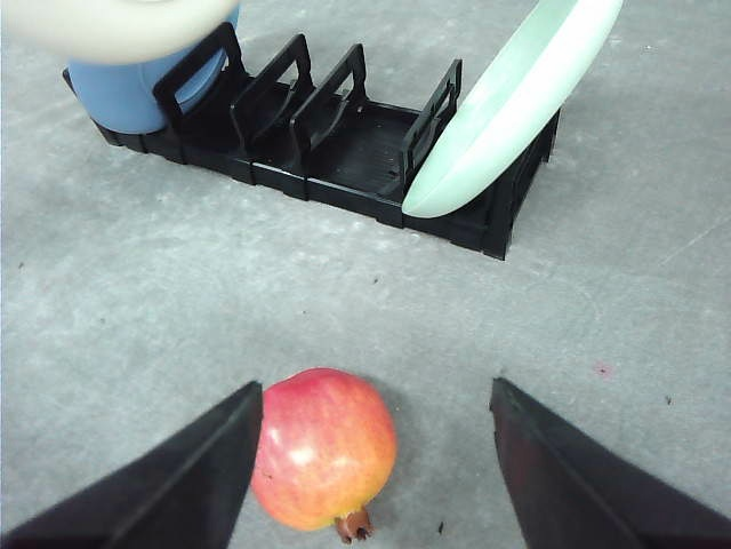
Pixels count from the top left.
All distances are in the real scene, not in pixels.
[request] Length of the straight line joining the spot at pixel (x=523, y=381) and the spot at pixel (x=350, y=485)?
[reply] Around 0.135 m, point to point.
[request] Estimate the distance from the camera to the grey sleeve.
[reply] I can't see the grey sleeve here.
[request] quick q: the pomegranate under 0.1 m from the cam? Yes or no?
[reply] no
